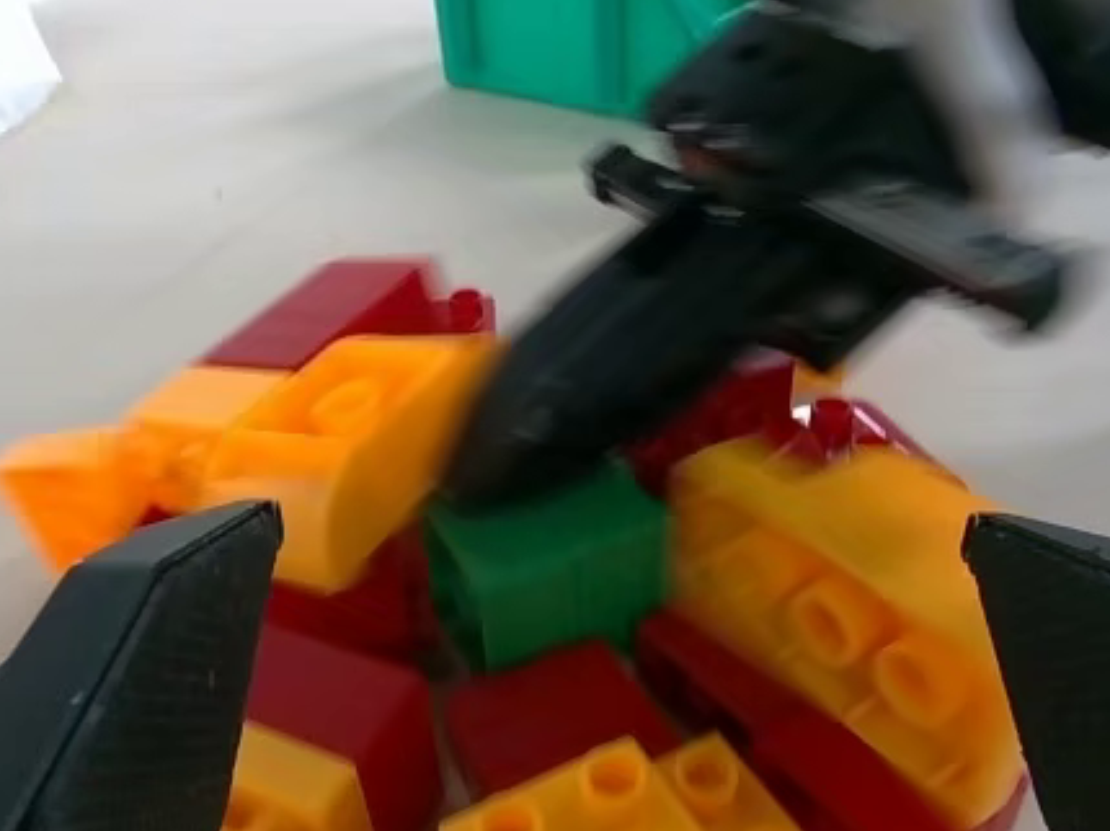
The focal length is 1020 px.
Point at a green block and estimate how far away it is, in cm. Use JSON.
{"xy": [556, 569], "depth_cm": 16.8}
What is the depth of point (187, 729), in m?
0.08
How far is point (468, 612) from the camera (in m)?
0.17
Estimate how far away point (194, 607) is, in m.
0.08
